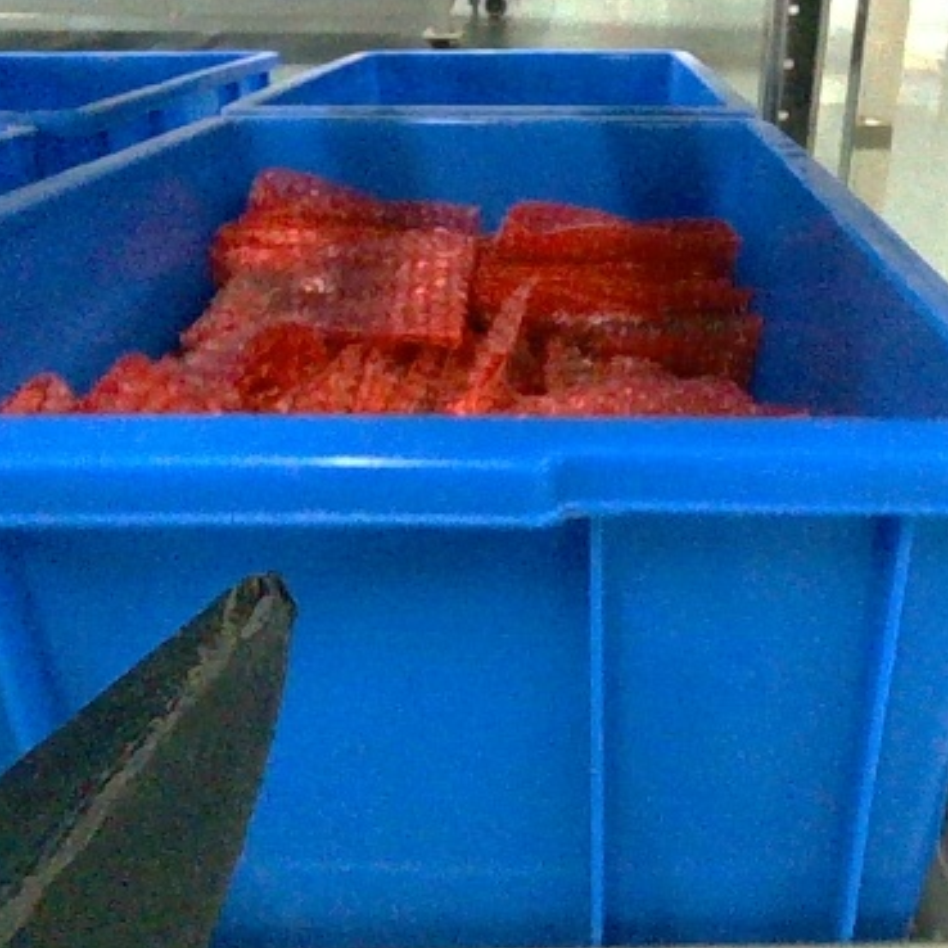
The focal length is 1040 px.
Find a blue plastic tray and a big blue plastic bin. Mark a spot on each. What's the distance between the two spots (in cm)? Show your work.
Blue plastic tray: pixel (610, 80), depth ≈ 106.5 cm
Big blue plastic bin: pixel (628, 671), depth ≈ 23.2 cm
Offset across the image ≈ 38.1 cm
Depth offset = 106.5 − 23.2 = 83.3 cm
Straight-line distance = √(offset across the image² + depth offset²) = √(38.1² + 83.3²) = 91.6 cm
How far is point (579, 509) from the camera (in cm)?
20.4
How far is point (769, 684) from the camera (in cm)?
23.6
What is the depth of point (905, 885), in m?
0.272
